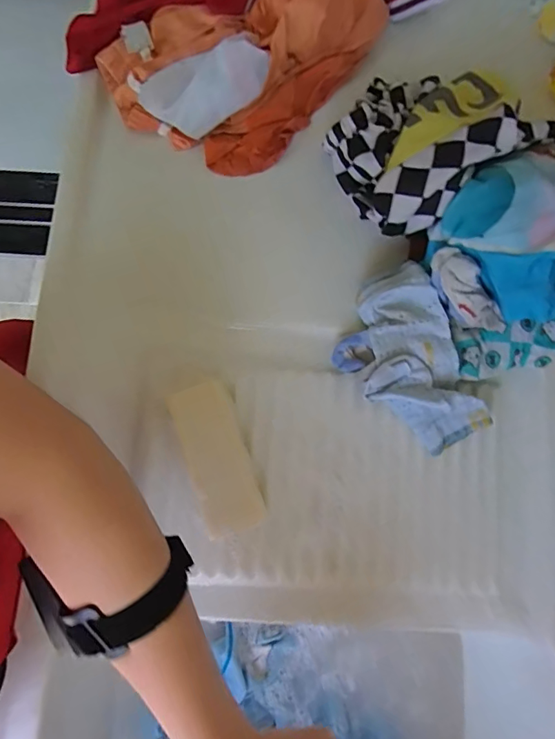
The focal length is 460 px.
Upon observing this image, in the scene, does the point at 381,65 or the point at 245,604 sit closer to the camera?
the point at 245,604

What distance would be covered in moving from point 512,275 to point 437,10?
363mm

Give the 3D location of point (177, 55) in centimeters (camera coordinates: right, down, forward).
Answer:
(-10.0, -31.3, 45.9)

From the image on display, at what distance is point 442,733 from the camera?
0.493m

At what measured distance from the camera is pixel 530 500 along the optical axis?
16.60 inches

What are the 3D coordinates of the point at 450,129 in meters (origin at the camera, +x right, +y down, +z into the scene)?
(0.135, -0.188, 0.360)

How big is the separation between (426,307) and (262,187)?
0.209 metres

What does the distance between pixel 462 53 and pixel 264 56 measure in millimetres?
253

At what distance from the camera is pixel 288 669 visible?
1.671 ft

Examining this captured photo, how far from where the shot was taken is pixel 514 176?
1.138 feet

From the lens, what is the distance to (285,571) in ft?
1.300

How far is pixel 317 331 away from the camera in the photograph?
43.5cm

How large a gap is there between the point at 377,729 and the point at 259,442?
0.357 meters

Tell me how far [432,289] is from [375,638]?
0.388 m

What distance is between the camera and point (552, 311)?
369 mm

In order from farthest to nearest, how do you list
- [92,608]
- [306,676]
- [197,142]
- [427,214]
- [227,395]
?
[306,676] > [197,142] > [227,395] > [427,214] > [92,608]

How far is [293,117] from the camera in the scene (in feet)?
1.528

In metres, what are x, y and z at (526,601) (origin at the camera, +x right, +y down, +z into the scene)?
(0.219, 0.205, 0.406)

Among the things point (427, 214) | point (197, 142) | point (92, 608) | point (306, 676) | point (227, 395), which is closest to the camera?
point (92, 608)

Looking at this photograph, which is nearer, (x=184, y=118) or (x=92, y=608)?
(x=92, y=608)

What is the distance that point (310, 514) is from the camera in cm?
40.3

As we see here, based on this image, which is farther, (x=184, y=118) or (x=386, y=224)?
(x=184, y=118)

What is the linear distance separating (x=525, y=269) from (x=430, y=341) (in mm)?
88
